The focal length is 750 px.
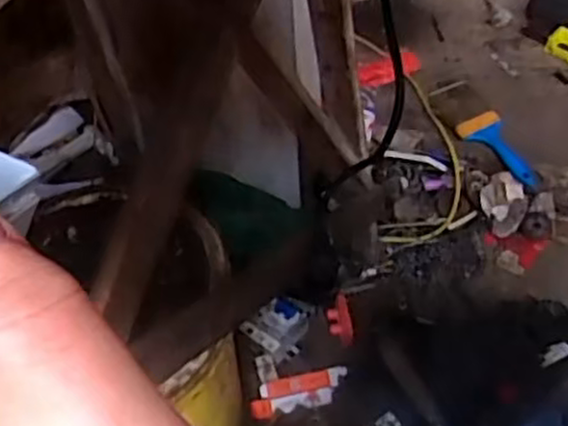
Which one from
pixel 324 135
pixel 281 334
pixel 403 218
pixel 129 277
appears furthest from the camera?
pixel 403 218

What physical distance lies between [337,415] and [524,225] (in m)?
0.46

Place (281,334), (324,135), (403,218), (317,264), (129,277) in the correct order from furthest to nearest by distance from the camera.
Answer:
(403,218) > (281,334) > (324,135) > (317,264) > (129,277)

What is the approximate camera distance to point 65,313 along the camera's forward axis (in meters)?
0.12

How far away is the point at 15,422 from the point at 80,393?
0.01 m

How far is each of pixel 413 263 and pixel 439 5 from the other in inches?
20.67

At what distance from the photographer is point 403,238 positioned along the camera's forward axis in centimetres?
111.6

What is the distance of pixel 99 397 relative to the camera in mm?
119

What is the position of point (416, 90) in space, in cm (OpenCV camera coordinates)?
(21.4, -19.9, 121.4)

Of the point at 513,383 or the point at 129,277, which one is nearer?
the point at 129,277

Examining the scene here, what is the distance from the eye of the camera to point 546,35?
1.28m

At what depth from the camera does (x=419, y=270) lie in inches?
43.25

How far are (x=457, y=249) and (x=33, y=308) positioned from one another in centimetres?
103.9

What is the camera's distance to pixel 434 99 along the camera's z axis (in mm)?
1204

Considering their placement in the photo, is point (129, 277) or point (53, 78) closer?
point (129, 277)

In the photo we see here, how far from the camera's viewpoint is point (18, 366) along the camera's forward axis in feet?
0.38

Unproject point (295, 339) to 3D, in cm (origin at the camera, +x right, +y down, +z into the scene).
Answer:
(1.6, 17.4, 102.7)

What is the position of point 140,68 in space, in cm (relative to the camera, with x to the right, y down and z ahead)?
(-18.5, -18.6, 96.3)

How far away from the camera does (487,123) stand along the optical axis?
115.9 cm

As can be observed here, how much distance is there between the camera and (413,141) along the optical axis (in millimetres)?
1177

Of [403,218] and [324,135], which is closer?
[324,135]

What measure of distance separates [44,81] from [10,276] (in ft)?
3.21

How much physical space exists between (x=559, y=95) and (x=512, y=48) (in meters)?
0.13
